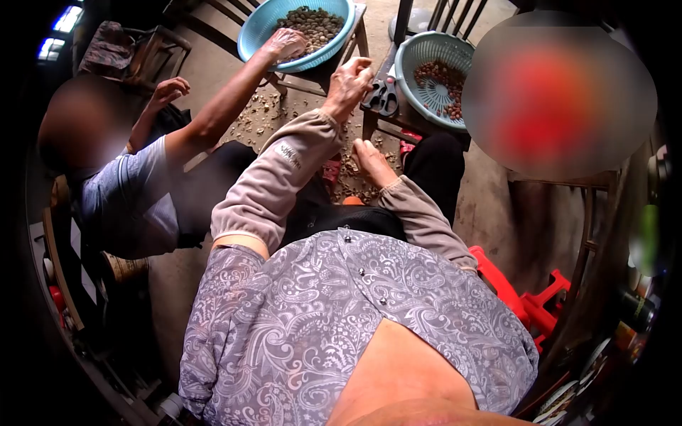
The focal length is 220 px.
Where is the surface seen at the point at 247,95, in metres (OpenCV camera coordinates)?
(-0.194, -0.245, 0.398)

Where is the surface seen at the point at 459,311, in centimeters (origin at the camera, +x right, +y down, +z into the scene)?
(14.4, 12.1, 21.0)

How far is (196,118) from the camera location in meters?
0.344

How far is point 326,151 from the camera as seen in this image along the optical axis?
357 millimetres

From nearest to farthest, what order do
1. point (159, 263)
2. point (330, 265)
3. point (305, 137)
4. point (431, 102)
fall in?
point (330, 265) < point (305, 137) < point (431, 102) < point (159, 263)

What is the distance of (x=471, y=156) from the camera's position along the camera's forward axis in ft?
2.602

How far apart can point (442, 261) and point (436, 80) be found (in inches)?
18.95

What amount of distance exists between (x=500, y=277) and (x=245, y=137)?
1.222m

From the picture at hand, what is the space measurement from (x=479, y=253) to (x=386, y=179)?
2.228ft

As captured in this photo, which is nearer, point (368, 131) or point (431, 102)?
point (431, 102)

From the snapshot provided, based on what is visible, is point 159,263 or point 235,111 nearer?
point 235,111

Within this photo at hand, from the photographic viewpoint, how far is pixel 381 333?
19.1 cm

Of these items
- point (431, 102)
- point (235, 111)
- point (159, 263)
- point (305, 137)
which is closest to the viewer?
point (305, 137)

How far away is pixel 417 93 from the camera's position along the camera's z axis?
0.496m

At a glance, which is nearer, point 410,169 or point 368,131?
point 410,169

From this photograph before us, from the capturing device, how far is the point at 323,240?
0.308 meters

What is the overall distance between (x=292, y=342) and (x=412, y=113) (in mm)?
558

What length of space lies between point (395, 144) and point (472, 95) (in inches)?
16.80

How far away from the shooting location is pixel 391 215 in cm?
41.6

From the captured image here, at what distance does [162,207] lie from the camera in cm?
49.3

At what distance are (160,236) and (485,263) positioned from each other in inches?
45.53

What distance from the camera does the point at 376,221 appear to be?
0.406 m

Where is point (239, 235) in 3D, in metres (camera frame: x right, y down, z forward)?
(-0.126, 0.034, 0.259)
